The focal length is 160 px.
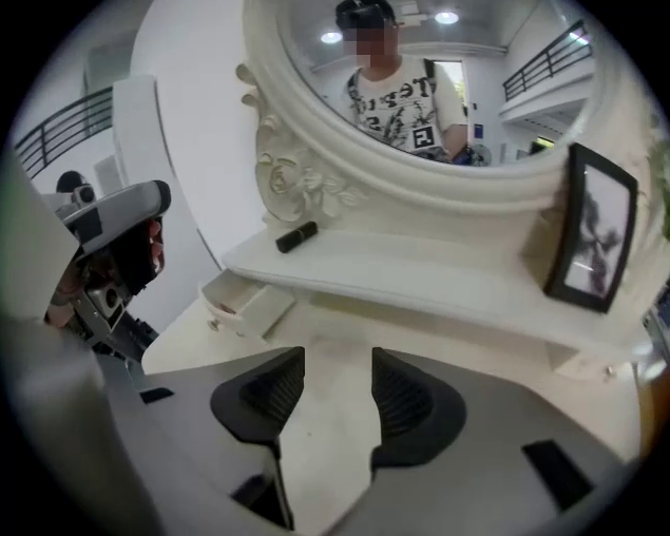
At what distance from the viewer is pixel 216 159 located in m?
0.391

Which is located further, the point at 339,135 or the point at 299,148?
the point at 299,148

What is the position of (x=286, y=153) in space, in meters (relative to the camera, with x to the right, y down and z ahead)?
(-0.079, -0.186, 0.221)

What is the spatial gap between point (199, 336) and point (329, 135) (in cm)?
41.4

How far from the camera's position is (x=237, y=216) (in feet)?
1.679

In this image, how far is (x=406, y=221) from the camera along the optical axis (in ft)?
0.694

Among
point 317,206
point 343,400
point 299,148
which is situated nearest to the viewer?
point 343,400

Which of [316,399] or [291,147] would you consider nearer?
[316,399]

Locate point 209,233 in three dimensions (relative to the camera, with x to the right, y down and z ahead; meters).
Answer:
(-0.709, -0.195, 0.758)

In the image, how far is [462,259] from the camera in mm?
161

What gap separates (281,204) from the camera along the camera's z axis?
291 millimetres

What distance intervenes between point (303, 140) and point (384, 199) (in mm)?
147

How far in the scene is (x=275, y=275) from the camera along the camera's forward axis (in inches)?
7.77

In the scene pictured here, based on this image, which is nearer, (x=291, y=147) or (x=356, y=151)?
(x=356, y=151)

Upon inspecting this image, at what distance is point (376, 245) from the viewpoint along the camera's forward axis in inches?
8.48

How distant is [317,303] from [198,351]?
0.247 meters

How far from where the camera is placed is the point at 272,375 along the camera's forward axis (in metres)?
0.064

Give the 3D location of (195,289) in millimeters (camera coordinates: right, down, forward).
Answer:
(-945, 145, 878)

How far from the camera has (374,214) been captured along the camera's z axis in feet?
0.752

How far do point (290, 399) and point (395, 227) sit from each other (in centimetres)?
23.3

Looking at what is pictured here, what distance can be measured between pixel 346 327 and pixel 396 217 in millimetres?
176

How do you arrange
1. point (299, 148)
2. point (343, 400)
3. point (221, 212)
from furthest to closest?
point (221, 212) → point (299, 148) → point (343, 400)

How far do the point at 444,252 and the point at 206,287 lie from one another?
15.28 inches
